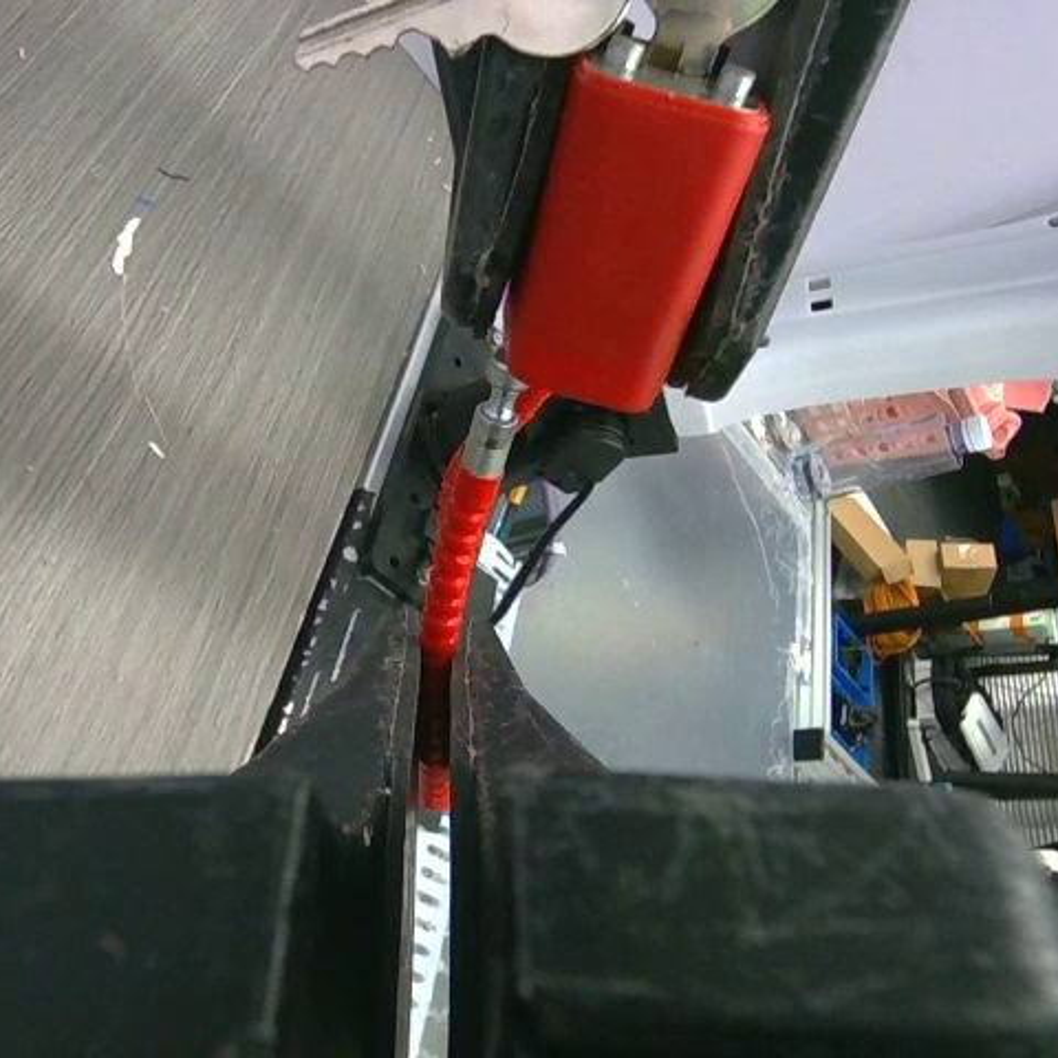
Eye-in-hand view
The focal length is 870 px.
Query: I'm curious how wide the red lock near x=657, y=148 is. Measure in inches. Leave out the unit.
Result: 0.7
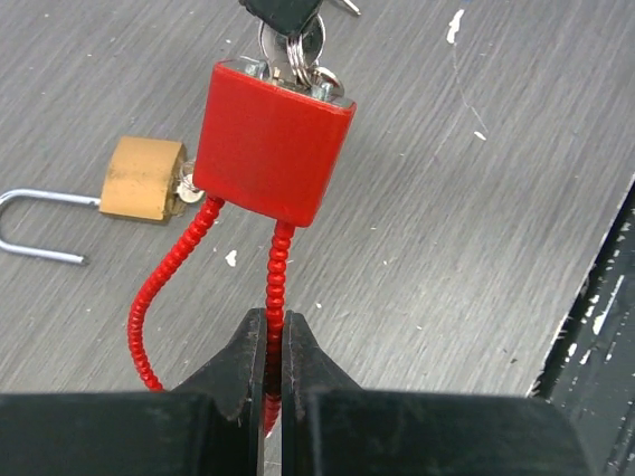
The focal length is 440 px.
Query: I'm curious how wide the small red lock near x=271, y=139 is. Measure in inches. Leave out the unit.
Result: 1.4
